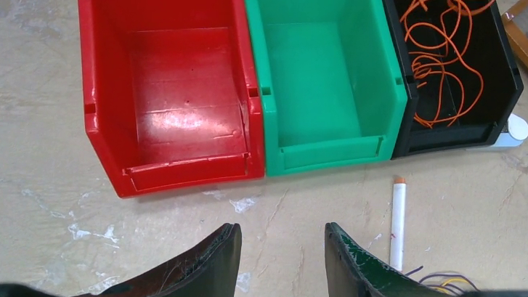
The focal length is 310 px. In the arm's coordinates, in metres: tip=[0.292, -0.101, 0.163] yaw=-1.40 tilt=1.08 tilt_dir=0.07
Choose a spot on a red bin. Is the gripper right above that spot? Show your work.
Red bin: at (174, 116)
Where the gripper would land: (258, 241)
Gap right in the image ~ -0.085 m
Gap up in the image ~ 0.116 m
Image right, in the arm's axes = (cos(yaw), sin(yaw)) = (cos(-1.40), sin(-1.40)) = (0.170, -0.985)
Image up, in the arm's axes = (-sin(yaw), cos(yaw)) = (0.985, 0.170)
Move = gap right * image right + gap up * image up = -0.085 * (0.170, -0.985) + 0.116 * (0.985, 0.170) = (0.100, 0.103) m
Target = tip + move = (0.292, -0.101) + (0.100, 0.103) = (0.392, 0.002) m
Distance to move = sqrt(0.100**2 + 0.103**2) = 0.144 m
Lined up (within 0.02 m)? 0.144 >= 0.02, so no
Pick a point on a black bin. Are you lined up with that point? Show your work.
Black bin: at (473, 131)
Where the gripper would land: (258, 241)
Gap right in the image ~ 0.204 m
Gap up in the image ~ 0.108 m
Image right, in the arm's axes = (cos(yaw), sin(yaw)) = (cos(-1.40), sin(-1.40)) = (0.170, -0.985)
Image up, in the arm's axes = (-sin(yaw), cos(yaw)) = (0.985, 0.170)
Move = gap right * image right + gap up * image up = 0.204 * (0.170, -0.985) + 0.108 * (0.985, 0.170) = (0.141, -0.183) m
Target = tip + move = (0.292, -0.101) + (0.141, -0.183) = (0.433, -0.284) m
Distance to move = sqrt(0.141**2 + (-0.183)**2) = 0.231 m
Lined up (within 0.02 m)? 0.231 >= 0.02, so no
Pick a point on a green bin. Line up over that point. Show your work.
Green bin: at (332, 92)
Where the gripper would land: (258, 241)
Gap right in the image ~ 0.072 m
Gap up in the image ~ 0.156 m
Image right, in the arm's axes = (cos(yaw), sin(yaw)) = (cos(-1.40), sin(-1.40)) = (0.170, -0.985)
Image up, in the arm's axes = (-sin(yaw), cos(yaw)) = (0.985, 0.170)
Move = gap right * image right + gap up * image up = 0.072 * (0.170, -0.985) + 0.156 * (0.985, 0.170) = (0.166, -0.044) m
Target = tip + move = (0.292, -0.101) + (0.166, -0.044) = (0.458, -0.145) m
Distance to move = sqrt(0.166**2 + (-0.044)**2) = 0.172 m
Lined up before the move (within 0.02 m)? 0.172 >= 0.02, so no
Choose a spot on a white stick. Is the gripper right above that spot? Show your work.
White stick: at (396, 237)
Where the gripper would land: (258, 241)
Gap right in the image ~ 0.136 m
Gap up in the image ~ 0.005 m
Image right, in the arm's axes = (cos(yaw), sin(yaw)) = (cos(-1.40), sin(-1.40)) = (0.170, -0.985)
Image up, in the arm's axes = (-sin(yaw), cos(yaw)) = (0.985, 0.170)
Move = gap right * image right + gap up * image up = 0.136 * (0.170, -0.985) + 0.005 * (0.985, 0.170) = (0.028, -0.133) m
Target = tip + move = (0.292, -0.101) + (0.028, -0.133) = (0.320, -0.234) m
Distance to move = sqrt(0.028**2 + (-0.133)**2) = 0.136 m
Lined up (within 0.02 m)? 0.136 >= 0.02, so no
